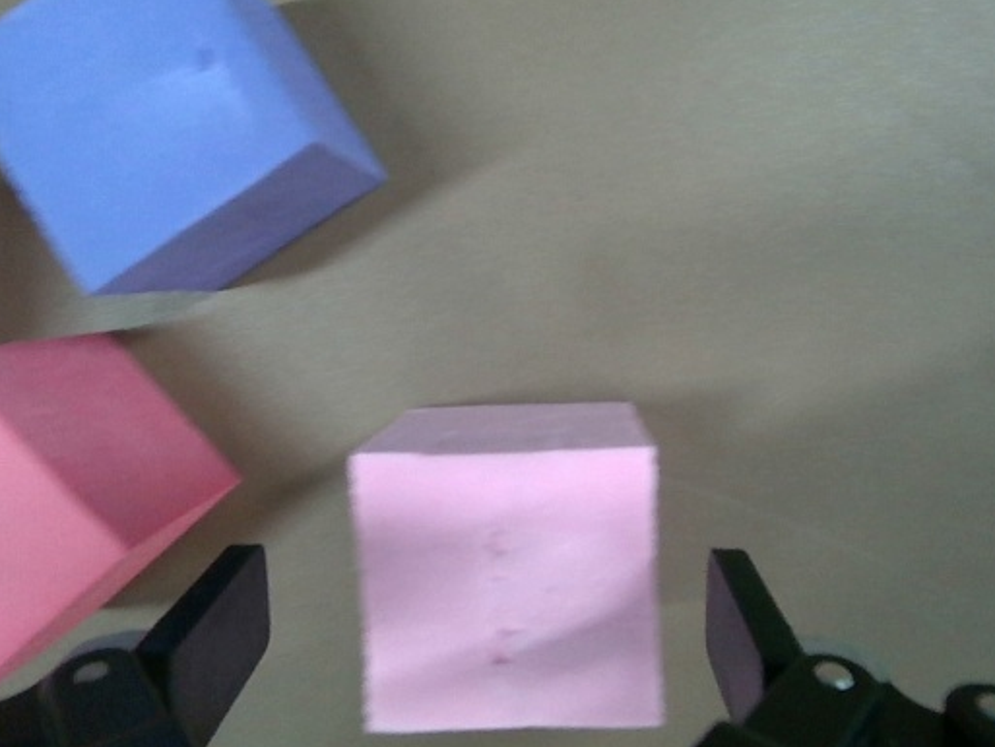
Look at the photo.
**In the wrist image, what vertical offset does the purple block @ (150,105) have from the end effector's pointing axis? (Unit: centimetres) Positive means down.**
-10.5

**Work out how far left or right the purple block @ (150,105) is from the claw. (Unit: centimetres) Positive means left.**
7.0

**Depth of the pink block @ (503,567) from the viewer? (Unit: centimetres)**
15.4

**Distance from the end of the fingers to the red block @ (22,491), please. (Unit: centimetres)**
10.2

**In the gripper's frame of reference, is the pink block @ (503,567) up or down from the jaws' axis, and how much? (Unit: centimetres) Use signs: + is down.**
-1.0

